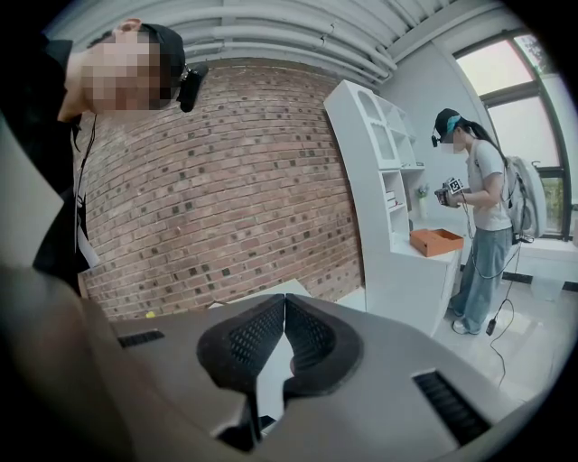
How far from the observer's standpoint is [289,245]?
83.6 cm

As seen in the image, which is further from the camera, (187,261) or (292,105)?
(292,105)

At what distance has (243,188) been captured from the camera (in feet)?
2.394

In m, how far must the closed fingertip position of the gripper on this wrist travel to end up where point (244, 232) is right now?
0.681

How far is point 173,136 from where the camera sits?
1.869 ft

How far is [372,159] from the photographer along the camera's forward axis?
677 mm

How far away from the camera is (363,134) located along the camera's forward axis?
0.664 meters

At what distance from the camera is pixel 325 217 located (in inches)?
36.01

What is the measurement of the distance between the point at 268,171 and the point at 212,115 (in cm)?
52.5

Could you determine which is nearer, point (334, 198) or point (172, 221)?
point (172, 221)

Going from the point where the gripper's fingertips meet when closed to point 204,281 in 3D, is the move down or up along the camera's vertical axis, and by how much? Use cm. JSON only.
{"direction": "down", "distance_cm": 25.2}

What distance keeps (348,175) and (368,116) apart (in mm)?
411

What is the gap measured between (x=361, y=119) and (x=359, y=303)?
4.540 feet

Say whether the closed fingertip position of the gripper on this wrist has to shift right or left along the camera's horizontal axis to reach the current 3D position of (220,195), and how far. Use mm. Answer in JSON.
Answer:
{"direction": "left", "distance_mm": 364}

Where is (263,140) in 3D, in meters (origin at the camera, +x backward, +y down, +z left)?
(-0.749, -0.544, 0.157)

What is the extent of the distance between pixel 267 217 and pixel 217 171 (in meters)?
0.385

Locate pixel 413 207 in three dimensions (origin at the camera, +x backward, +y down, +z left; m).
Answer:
(-1.114, -0.222, -1.284)

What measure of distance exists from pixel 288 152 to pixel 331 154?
0.345 m

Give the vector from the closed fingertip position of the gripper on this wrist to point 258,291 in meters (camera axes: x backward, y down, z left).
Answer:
(-0.675, 0.334, 0.176)

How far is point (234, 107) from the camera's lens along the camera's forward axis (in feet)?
2.206

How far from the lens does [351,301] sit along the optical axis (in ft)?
3.318

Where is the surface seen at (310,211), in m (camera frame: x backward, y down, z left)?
(-0.873, -0.110, -0.139)

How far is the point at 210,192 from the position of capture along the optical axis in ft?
2.209

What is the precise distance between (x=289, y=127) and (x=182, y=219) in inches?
34.39

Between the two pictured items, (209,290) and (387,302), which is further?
(387,302)
